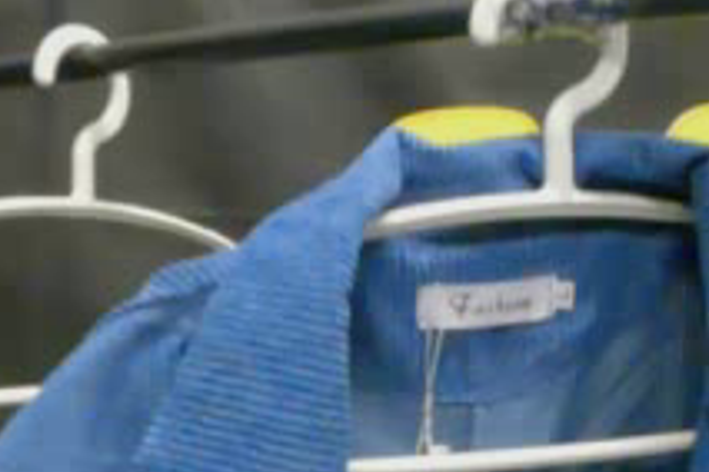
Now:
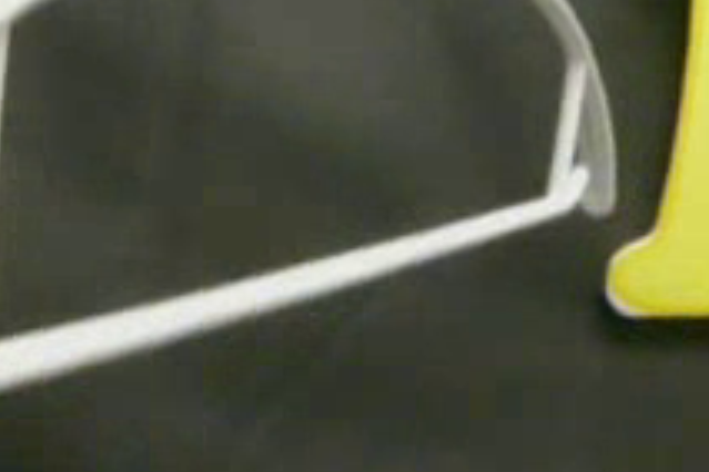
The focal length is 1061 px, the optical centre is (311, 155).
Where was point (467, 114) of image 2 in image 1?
hidden
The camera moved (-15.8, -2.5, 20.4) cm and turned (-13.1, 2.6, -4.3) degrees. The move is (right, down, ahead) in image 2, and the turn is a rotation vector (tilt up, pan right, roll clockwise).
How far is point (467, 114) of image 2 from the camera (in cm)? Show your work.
Same point in image 1: hidden, so can't triangulate
Estimated depth ~ 55.4 cm
